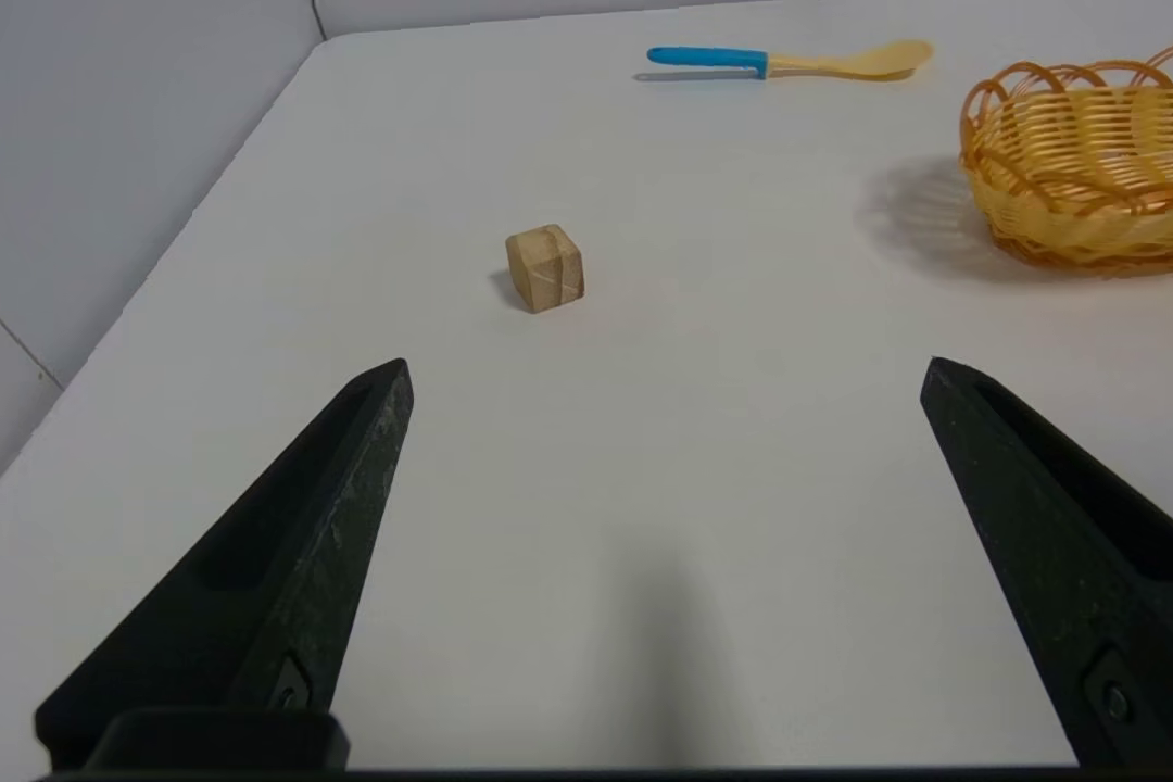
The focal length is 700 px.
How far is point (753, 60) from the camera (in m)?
0.45
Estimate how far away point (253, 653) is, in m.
0.07
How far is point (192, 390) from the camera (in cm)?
29.4
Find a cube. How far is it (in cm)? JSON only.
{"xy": [544, 253], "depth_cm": 29.4}
